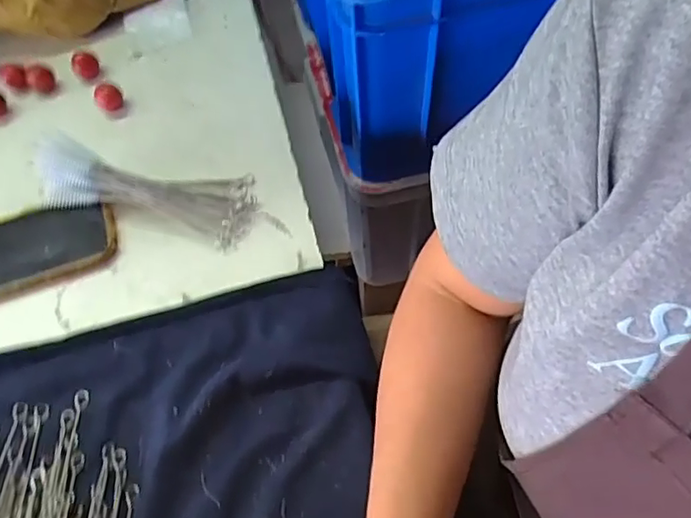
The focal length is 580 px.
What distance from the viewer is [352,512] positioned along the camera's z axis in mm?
396

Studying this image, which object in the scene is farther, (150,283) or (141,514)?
(150,283)

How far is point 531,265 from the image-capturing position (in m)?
0.302

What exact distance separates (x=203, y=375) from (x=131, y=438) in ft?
0.230

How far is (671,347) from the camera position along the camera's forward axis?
23.1 cm

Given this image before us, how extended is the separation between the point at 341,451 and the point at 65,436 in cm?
20.4

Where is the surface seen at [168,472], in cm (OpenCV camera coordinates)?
(-12.6, 15.2, 40.9)

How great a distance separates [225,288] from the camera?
477 mm

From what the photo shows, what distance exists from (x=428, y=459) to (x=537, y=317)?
0.355ft

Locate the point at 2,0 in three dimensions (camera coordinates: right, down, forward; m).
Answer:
(-0.359, -0.271, 0.591)

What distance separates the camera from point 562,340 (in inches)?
9.98

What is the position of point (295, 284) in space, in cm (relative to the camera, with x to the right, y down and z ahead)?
(-4.2, 2.1, 48.1)

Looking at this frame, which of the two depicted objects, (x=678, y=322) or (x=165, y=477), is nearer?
(x=678, y=322)

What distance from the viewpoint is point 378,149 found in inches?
23.55

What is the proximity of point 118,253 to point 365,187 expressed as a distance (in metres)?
0.265

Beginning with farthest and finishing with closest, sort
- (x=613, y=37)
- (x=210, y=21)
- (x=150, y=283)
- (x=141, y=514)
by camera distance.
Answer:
1. (x=210, y=21)
2. (x=150, y=283)
3. (x=141, y=514)
4. (x=613, y=37)

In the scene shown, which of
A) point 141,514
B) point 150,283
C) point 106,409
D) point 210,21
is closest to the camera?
point 141,514

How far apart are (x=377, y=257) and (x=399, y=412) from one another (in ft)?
1.436

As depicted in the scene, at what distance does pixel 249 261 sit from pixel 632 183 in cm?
32.9

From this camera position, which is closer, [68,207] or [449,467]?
[449,467]

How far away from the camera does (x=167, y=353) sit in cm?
45.3

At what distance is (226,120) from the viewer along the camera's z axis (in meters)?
0.593

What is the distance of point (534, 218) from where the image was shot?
0.924 feet
